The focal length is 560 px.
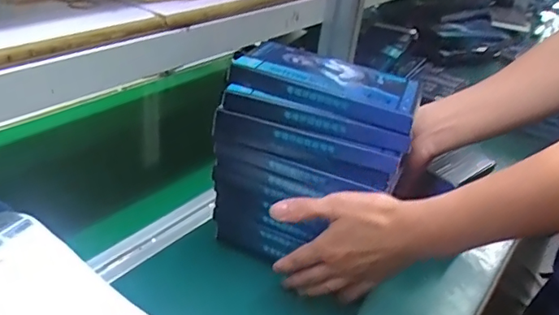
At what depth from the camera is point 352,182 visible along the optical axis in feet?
1.58

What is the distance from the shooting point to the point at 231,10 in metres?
0.60

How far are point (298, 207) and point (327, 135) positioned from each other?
0.07 m

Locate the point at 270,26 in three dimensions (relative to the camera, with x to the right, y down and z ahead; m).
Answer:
(-0.011, -0.159, 0.677)

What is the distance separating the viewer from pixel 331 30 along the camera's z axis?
2.392 feet

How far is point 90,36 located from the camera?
448mm

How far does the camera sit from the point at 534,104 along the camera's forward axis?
0.55 metres

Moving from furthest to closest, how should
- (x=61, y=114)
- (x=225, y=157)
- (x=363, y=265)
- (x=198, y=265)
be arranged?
(x=61, y=114) → (x=198, y=265) → (x=225, y=157) → (x=363, y=265)

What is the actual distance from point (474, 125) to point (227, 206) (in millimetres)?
265

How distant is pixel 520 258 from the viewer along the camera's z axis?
3.179ft

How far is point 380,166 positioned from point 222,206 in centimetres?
17.2

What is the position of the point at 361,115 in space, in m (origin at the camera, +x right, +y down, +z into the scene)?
(0.067, -0.034, 0.457)

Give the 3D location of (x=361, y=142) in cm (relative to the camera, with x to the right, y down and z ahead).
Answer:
(6.8, -1.3, 46.4)

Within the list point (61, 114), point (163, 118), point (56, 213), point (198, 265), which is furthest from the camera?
point (56, 213)

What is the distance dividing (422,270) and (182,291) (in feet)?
0.88

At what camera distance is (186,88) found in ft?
3.15

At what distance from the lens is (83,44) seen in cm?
44.4

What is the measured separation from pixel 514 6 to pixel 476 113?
36.86 inches

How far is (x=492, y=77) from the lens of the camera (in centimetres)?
55.0

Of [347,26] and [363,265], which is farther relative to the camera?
[347,26]

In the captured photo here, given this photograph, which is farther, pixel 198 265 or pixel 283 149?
pixel 198 265

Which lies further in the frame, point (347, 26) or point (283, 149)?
point (347, 26)

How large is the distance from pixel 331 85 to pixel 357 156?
0.07m
